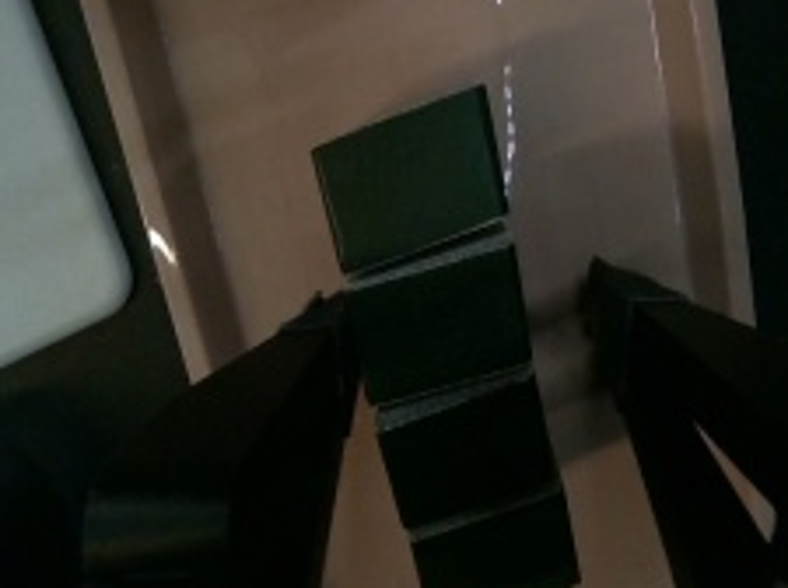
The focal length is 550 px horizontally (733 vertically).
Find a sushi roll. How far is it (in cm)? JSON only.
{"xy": [422, 194], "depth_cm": 12.2}
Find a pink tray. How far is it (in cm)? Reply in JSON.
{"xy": [246, 33], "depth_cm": 14.4}
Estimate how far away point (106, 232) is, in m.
0.149
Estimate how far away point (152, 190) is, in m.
0.141
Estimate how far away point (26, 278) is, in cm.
14.9
